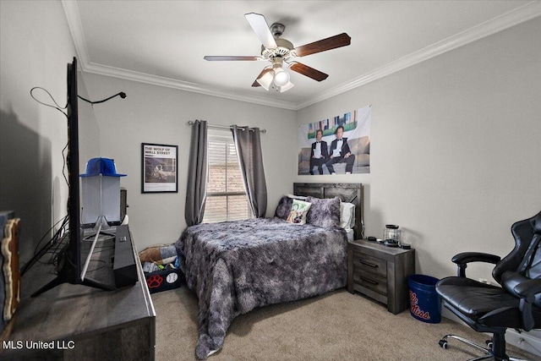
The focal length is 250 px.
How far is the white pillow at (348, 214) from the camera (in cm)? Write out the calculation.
Edge pixels: (348, 202), (347, 229)
Physical size ≈ 36.5 cm
Apparent size = √((348 - 347)² + (229 - 202)²) = 27 px
Distance = focal length × physical size / apparent size = 250 × 36.5 / 27 = 338.0 cm
